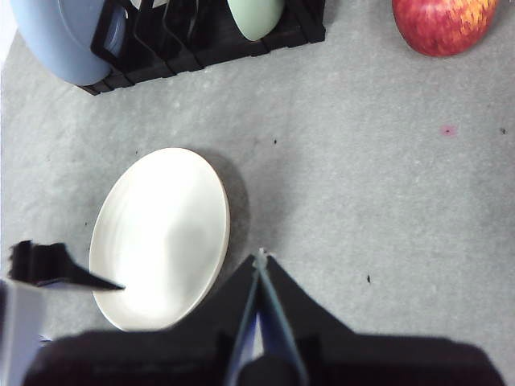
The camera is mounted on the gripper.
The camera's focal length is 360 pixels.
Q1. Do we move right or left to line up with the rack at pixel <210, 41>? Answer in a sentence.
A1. To bring the tool in line with the rack at pixel <210, 41>, nudge it left.

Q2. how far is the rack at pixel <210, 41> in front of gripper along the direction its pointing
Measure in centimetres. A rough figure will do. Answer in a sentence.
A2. Along the tool axis, the rack at pixel <210, 41> sits beyond the tool tip by 39 cm.

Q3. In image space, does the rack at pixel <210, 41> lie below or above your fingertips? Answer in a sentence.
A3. In the photo, the rack at pixel <210, 41> is above the fingertips.

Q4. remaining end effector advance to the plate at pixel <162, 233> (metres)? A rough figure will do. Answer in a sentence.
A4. The axial distance from the jaws to the plate at pixel <162, 233> is 0.26 m.

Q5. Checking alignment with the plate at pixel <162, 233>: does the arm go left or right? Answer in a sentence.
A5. In this image, the plate at pixel <162, 233> sits on the gripper's left.

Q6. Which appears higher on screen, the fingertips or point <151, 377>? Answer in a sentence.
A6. The fingertips are higher in the photo.

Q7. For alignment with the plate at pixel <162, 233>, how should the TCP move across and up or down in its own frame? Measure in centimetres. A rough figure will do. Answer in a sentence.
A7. Aligning the claw with the plate at pixel <162, 233> in the gripper's own frame takes 12 cm to the left and 13 cm down.

